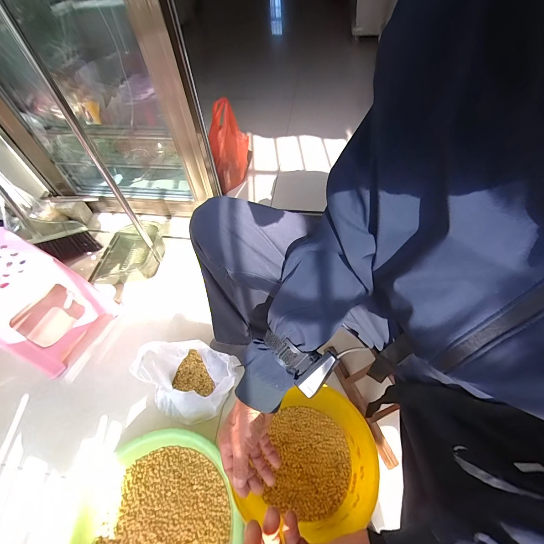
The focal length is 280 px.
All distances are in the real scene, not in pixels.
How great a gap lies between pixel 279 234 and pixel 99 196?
39.21 inches

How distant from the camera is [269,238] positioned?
1.486 feet

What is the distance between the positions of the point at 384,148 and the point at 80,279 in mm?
855

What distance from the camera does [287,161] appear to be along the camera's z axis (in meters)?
1.429

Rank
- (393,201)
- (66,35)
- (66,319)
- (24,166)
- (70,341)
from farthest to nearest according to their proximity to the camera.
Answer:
(66,35), (24,166), (66,319), (70,341), (393,201)

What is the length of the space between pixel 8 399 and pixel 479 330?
1101 mm

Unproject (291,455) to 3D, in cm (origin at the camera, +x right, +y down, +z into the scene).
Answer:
(4.6, 42.4, 65.4)

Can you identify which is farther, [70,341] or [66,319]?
[66,319]

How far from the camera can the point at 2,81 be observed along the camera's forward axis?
0.909 meters

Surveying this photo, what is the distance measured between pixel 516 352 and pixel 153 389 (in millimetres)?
794

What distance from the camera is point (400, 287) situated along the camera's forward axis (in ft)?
0.969

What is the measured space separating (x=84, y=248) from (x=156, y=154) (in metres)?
0.452

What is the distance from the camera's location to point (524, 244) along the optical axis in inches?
7.83

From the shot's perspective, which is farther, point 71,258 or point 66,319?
point 71,258

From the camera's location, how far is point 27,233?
0.958m

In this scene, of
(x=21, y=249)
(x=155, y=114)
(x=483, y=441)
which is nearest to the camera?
(x=483, y=441)

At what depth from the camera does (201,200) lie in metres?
1.158

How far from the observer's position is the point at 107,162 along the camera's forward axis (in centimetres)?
97.9

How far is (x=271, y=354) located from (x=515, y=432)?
293 millimetres

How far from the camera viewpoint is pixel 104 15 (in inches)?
47.46

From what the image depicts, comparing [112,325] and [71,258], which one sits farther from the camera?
[71,258]

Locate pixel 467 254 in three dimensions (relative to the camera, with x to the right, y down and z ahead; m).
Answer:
(0.155, -0.014, 0.224)

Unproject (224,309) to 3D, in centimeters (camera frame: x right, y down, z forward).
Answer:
(-10.5, 8.4, 62.6)
